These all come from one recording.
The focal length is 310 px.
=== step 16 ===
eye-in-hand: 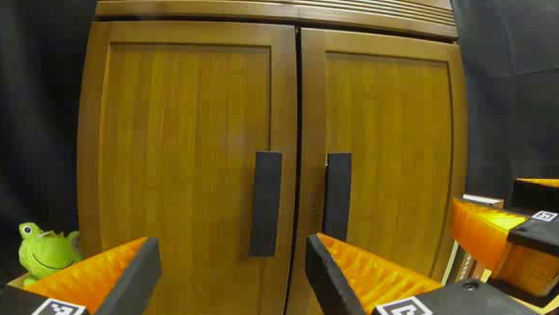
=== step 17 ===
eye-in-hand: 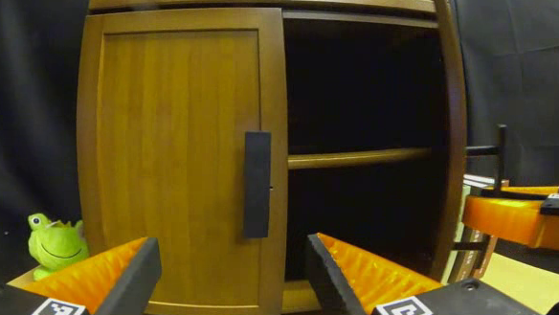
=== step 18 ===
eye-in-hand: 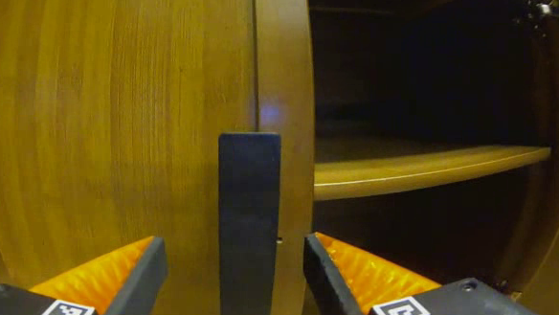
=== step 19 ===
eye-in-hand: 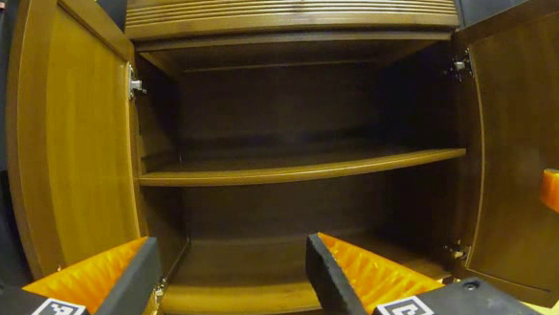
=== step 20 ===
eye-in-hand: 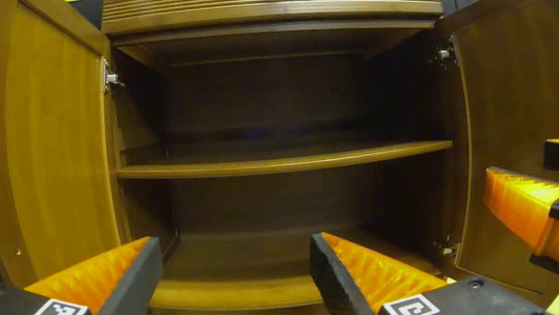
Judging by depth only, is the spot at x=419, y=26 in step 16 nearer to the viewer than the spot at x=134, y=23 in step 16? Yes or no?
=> no
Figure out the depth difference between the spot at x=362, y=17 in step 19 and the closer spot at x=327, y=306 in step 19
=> From the viewpoint, the spot at x=362, y=17 in step 19 is farther than the spot at x=327, y=306 in step 19 by approximately 29.2 cm.
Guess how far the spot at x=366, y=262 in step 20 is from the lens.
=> The distance between the lens and the spot at x=366, y=262 in step 20 is 12.3 cm.
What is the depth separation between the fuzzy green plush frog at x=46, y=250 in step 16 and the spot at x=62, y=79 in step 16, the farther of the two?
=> With the fuzzy green plush frog at x=46, y=250 in step 16 set to zero depth, the spot at x=62, y=79 in step 16 sits at 28.2 cm.
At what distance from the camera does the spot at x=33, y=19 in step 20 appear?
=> The range from the camera to the spot at x=33, y=19 in step 20 is 16.6 cm.
